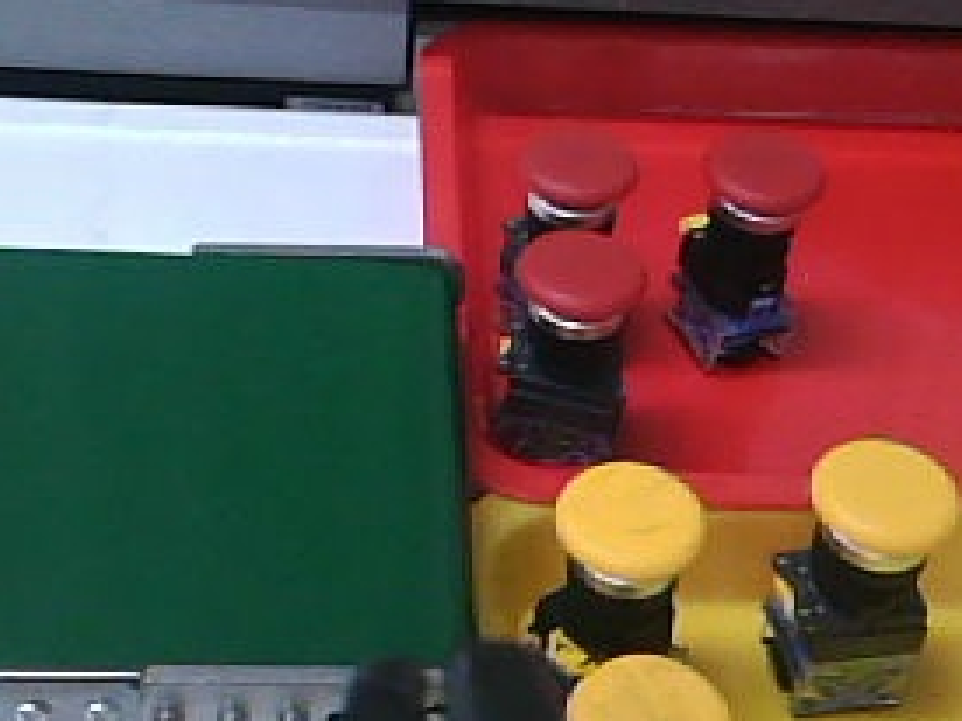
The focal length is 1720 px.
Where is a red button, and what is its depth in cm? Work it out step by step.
Position in the image: (578, 271)
Edge pixels: (515, 278), (645, 278)
Size in the image = 645 − 515 = 130 px
Real size ≈ 3.7 cm
Depth = focal length × real size ÷ size in the image = 1720 × 3.7 ÷ 130 = 49.0 cm
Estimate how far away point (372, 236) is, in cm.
62.6
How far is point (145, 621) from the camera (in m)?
0.402
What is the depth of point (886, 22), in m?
0.650
